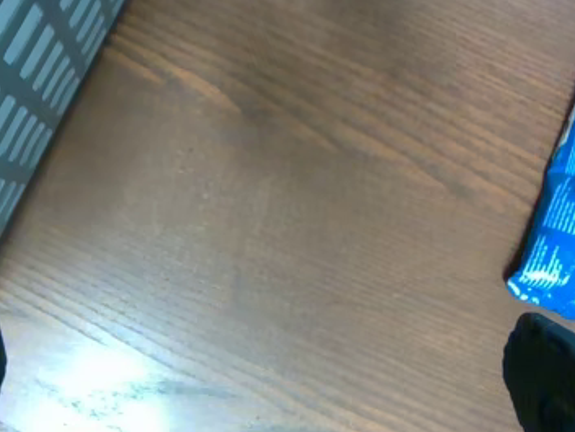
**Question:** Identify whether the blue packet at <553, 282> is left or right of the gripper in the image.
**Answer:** right

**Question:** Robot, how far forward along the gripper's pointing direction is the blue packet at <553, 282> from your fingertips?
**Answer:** 217 mm

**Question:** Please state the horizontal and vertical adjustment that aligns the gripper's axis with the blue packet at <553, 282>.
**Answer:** right by 209 mm, then down by 167 mm

